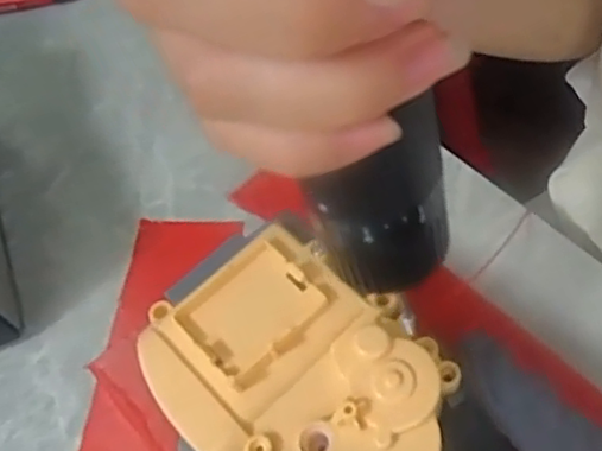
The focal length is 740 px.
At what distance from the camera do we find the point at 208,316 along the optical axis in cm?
25.1

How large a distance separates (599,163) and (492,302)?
0.089 metres

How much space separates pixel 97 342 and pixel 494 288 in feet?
0.531

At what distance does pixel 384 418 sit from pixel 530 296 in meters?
0.102

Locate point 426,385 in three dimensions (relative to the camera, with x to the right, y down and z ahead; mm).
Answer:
(38, 47, 221)

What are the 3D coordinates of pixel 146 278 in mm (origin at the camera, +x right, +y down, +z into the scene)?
(-64, 22, 328)

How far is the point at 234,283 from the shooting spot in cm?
25.3

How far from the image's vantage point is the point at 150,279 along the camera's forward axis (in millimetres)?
327

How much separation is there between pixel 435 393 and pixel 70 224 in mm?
200

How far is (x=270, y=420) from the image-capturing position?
9.20 inches

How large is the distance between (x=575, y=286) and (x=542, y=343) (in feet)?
0.092

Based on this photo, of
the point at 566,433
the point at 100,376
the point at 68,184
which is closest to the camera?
the point at 566,433

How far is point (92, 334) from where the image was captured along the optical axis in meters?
0.322

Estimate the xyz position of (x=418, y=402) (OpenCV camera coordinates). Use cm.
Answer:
(3.5, 5.2, 21.9)

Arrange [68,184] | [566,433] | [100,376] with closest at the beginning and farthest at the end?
[566,433] < [100,376] < [68,184]

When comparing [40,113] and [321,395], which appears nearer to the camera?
[321,395]

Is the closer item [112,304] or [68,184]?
[112,304]

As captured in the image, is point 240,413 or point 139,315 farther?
point 139,315

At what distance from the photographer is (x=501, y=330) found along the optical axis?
28.6cm

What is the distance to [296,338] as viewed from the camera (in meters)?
0.241

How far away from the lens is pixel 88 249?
1.127 feet

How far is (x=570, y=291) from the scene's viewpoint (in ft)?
0.950

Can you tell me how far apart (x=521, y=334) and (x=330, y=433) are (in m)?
0.100
